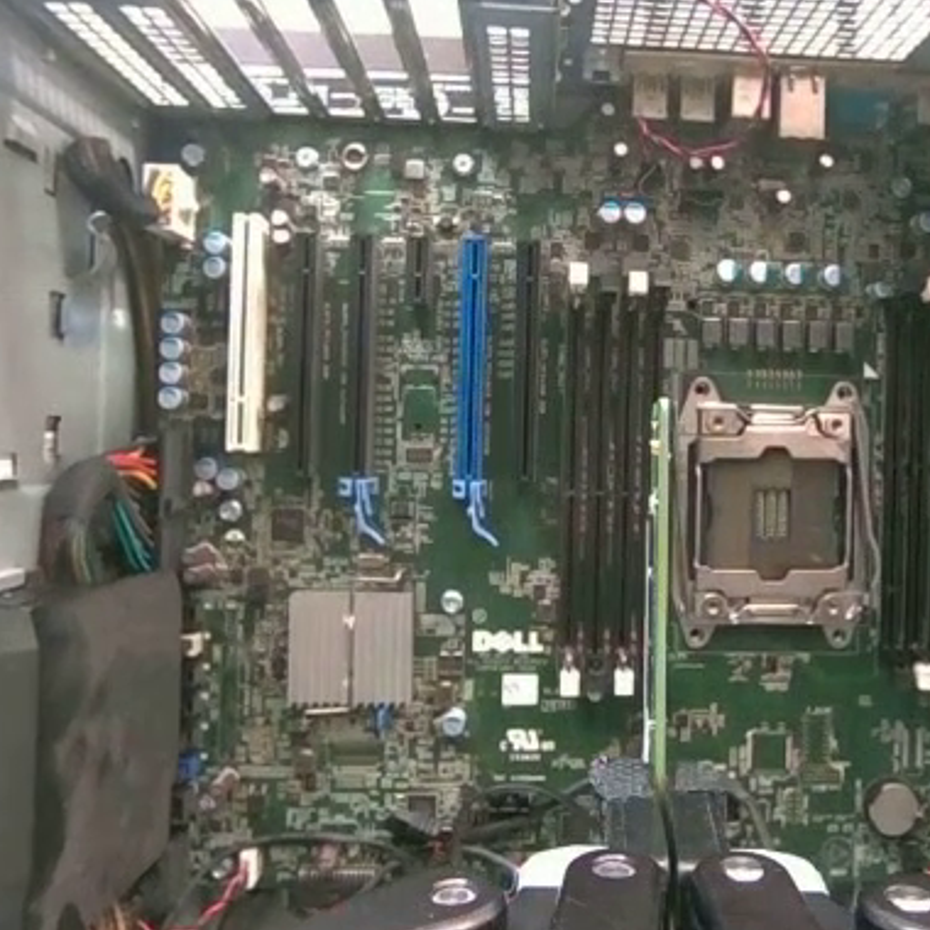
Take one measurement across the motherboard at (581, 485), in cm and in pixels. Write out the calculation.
Actual size ≈ 25.0 cm
Edge pixels: (581, 123), (581, 779)
Size in the image = 779 − 123 = 656 px
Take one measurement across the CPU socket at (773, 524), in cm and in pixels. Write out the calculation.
Actual size ≈ 8.4 cm
Edge pixels: (773, 405), (773, 625)
Size in the image = 625 − 405 = 220 px
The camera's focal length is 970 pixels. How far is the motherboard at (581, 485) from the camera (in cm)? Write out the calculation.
Depth = focal length × actual size ÷ size in the image = 970 × 25.0 ÷ 656 = 37.0 cm
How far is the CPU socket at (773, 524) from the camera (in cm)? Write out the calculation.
Depth = focal length × actual size ÷ size in the image = 970 × 8.4 ÷ 220 = 37.0 cm
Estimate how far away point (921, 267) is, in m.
0.377
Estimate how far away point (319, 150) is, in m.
0.362
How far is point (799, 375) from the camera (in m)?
0.374
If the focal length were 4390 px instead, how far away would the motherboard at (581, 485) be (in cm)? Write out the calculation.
Depth = focal length × actual size ÷ size in the image = 4390 × 25.0 ÷ 656 = 167.3 cm
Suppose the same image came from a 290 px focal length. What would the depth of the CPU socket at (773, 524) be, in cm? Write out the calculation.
Depth = focal length × actual size ÷ size in the image = 290 × 8.4 ÷ 220 = 11.1 cm
